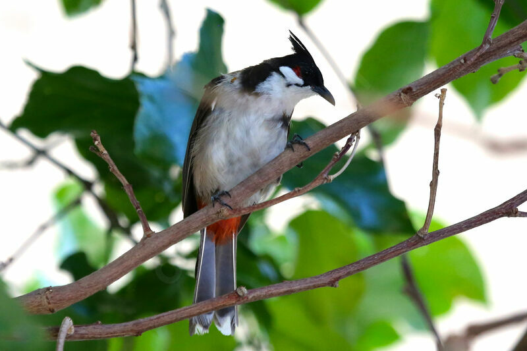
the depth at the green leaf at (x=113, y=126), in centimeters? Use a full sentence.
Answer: The distance from the camera to the green leaf at (x=113, y=126) is 63.5 cm.
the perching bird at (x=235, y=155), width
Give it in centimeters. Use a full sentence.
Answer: The estimated width of the perching bird at (x=235, y=155) is 6.8 cm.
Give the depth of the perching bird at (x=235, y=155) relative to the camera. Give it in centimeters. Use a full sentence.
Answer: The distance from the camera to the perching bird at (x=235, y=155) is 66.2 cm.
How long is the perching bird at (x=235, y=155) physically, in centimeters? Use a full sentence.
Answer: In the real world, the longest dimension of the perching bird at (x=235, y=155) is about 22.1 cm.
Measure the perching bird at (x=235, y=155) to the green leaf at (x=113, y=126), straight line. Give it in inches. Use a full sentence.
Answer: A straight line from the perching bird at (x=235, y=155) to the green leaf at (x=113, y=126) would be 3.4 in long.
